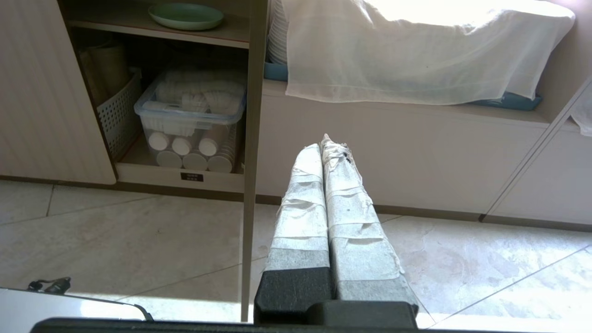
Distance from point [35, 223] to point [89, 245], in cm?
18.5

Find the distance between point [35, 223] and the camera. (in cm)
85.1

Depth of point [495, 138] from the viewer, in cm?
84.6

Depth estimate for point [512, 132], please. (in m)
0.833

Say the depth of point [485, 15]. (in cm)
73.2

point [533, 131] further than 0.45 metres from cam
yep

